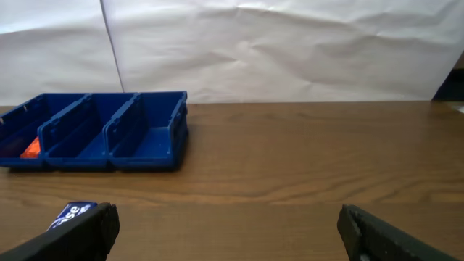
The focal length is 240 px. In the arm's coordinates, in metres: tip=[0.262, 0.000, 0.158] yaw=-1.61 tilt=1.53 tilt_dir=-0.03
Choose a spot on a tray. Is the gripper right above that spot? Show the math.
Tray: pixel (145, 148)
Spot straight below the gripper: below the image
Offset right in the image ≈ -0.170 m
Offset up in the image ≈ 0.291 m
Image right, in the arm's axes = (cos(yaw), sin(yaw)) = (cos(-1.61), sin(-1.61)) = (-0.039, -0.999)
Image up, in the arm's axes = (-sin(yaw), cos(yaw)) = (0.999, -0.039)
Move = offset right × image right + offset up × image up = -0.170 × (-0.039, -0.999) + 0.291 × (0.999, -0.039) = (0.297, 0.158) m
Goal = tip + move = (0.262, 0.000) + (0.297, 0.158) = (0.559, 0.158) m
Length of the move = √(0.297² + 0.158²) = 0.336 m
Lined up (within 0.02 m)? 0.336 ≥ 0.02, so no
